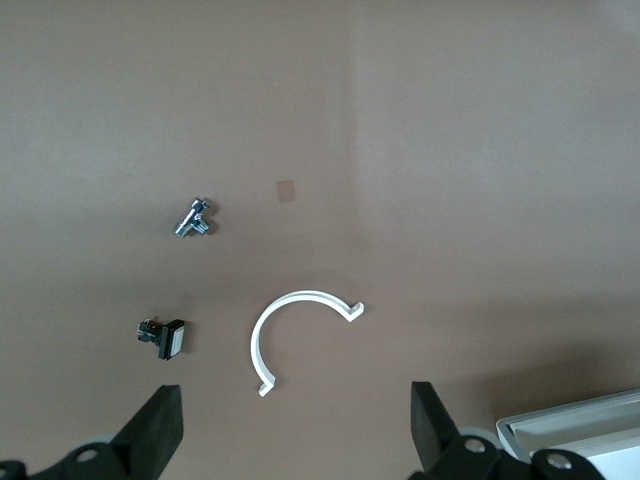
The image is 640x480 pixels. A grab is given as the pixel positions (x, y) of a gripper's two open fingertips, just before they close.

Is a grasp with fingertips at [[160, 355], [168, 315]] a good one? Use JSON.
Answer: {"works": true}

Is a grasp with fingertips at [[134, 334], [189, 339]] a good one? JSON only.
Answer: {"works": true}

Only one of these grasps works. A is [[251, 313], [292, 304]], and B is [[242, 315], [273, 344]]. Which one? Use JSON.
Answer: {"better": "B", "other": "slips"}

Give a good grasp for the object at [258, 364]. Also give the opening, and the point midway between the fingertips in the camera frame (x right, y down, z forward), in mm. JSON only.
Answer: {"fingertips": [[264, 299], [280, 316]], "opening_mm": 34, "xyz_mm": [-73, 91, 558]}

